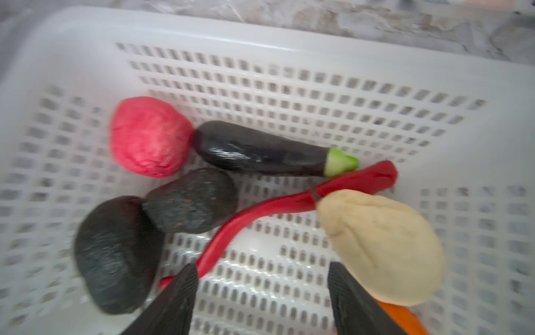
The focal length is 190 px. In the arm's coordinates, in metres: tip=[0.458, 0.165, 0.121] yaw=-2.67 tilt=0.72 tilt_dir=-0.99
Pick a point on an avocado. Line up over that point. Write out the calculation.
Avocado: at (118, 241)
Spot straight below the gripper: (270, 243)
Error right in the image ≈ -0.116 m
Error up in the image ≈ 0.009 m
Image right, in the arm's axes = (cos(yaw), sin(yaw)) = (cos(-2.67), sin(-2.67)) = (-0.891, -0.454)
Image up, in the arm's axes = (-sin(yaw), cos(yaw)) = (0.454, -0.891)
Move = error right × image right + error up × image up = -0.116 × (-0.891, -0.454) + 0.009 × (0.454, -0.891) = (0.107, 0.045) m
Goal = tip + move = (0.458, 0.165) + (0.107, 0.045) = (0.565, 0.210) m
Distance to move = √(0.107² + 0.045²) = 0.116 m
Lined up to begin with (within 0.02 m)? 0.116 ≥ 0.02, so no
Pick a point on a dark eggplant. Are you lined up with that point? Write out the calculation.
Dark eggplant: at (236, 148)
Spot straight below the gripper: (270, 243)
Error right in the image ≈ -0.027 m
Error up in the image ≈ 0.080 m
Image right, in the arm's axes = (cos(yaw), sin(yaw)) = (cos(-2.67), sin(-2.67)) = (-0.891, -0.454)
Image up, in the arm's axes = (-sin(yaw), cos(yaw)) = (0.454, -0.891)
Move = error right × image right + error up × image up = -0.027 × (-0.891, -0.454) + 0.080 × (0.454, -0.891) = (0.060, -0.059) m
Goal = tip + move = (0.458, 0.165) + (0.060, -0.059) = (0.518, 0.106) m
Distance to move = √(0.060² + (-0.059)²) = 0.084 m
Lined up (within 0.02 m)? 0.084 ≥ 0.02, so no
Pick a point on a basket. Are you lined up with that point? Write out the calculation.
Basket: at (437, 112)
Spot straight below the gripper: (270, 243)
Error right in the image ≈ 0.117 m
Error up in the image ≈ 0.088 m
Image right, in the arm's axes = (cos(yaw), sin(yaw)) = (cos(-2.67), sin(-2.67)) = (-0.891, -0.454)
Image up, in the arm's axes = (-sin(yaw), cos(yaw)) = (0.454, -0.891)
Move = error right × image right + error up × image up = 0.117 × (-0.891, -0.454) + 0.088 × (0.454, -0.891) = (-0.064, -0.132) m
Goal = tip + move = (0.458, 0.165) + (-0.064, -0.132) = (0.394, 0.033) m
Distance to move = √((-0.064)² + (-0.132)²) = 0.147 m
Lined up (within 0.02 m)? 0.147 ≥ 0.02, so no
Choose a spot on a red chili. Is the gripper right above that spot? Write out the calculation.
Red chili: at (368, 180)
Spot straight below the gripper: (270, 243)
Error right in the image ≈ 0.092 m
Error up in the image ≈ 0.054 m
Image right, in the arm's axes = (cos(yaw), sin(yaw)) = (cos(-2.67), sin(-2.67)) = (-0.891, -0.454)
Image up, in the arm's axes = (-sin(yaw), cos(yaw)) = (0.454, -0.891)
Move = error right × image right + error up × image up = 0.092 × (-0.891, -0.454) + 0.054 × (0.454, -0.891) = (-0.057, -0.090) m
Goal = tip + move = (0.458, 0.165) + (-0.057, -0.090) = (0.401, 0.075) m
Distance to move = √((-0.057)² + (-0.090)²) = 0.107 m
Lined up (within 0.02 m)? 0.107 ≥ 0.02, so no
